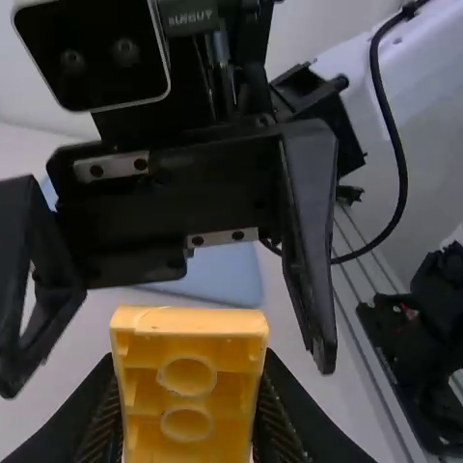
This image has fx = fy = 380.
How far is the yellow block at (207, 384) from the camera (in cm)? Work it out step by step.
Physical size ≈ 2.9 cm
Edges: (119, 384), (258, 384)
Size in the image = 258 − 119 = 139 px
Distance = focal length × physical size / size in the image = 380 × 2.9 / 139 = 7.9 cm
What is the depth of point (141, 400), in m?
0.081
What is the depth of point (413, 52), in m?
0.214
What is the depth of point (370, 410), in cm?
44.3
